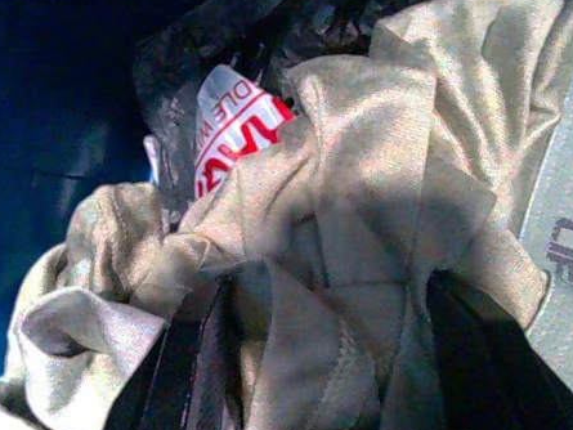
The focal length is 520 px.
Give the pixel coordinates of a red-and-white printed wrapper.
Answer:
(232,129)

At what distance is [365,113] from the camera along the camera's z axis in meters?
0.120

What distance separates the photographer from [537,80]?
0.123m

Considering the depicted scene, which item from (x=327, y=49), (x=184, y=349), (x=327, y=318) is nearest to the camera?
(x=184, y=349)

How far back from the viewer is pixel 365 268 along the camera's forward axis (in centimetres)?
10.6

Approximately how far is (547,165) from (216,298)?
0.075 metres

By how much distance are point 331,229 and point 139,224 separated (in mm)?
56

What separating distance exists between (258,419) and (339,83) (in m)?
0.079

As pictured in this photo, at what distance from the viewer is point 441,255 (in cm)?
11.3

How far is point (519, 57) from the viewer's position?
0.122 m

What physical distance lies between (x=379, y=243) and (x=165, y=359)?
0.157 feet

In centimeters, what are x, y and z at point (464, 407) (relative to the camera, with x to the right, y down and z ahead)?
(2.9, 3.1, 8.5)

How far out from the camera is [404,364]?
107mm

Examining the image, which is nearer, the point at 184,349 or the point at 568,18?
the point at 184,349

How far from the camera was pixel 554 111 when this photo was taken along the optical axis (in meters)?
0.119

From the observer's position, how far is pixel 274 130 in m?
0.147

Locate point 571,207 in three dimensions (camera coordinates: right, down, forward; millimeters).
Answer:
(60, -1, 111)

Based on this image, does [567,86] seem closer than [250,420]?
No
